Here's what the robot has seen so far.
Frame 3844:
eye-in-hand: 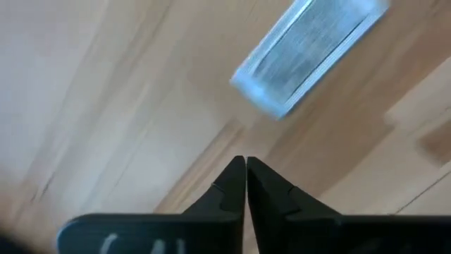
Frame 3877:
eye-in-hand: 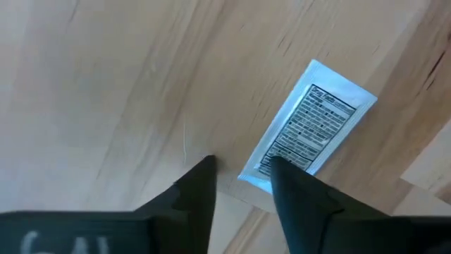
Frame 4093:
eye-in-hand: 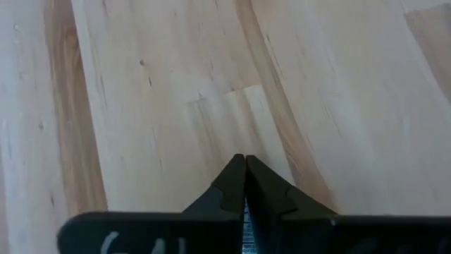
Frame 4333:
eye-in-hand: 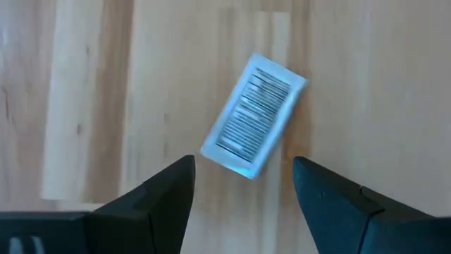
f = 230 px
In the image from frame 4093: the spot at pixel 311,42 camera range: 120 mm.
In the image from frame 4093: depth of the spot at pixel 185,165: 104 mm.
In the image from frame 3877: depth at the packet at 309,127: 90 mm.
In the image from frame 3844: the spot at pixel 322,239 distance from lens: 40 mm.
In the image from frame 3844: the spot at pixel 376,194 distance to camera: 123 mm.
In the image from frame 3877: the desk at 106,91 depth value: 83 mm.
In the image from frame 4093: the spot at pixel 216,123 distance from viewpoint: 107 mm.
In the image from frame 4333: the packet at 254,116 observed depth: 125 mm.
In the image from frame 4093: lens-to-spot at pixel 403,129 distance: 111 mm.
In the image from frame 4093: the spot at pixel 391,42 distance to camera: 122 mm.
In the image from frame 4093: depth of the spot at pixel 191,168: 104 mm.
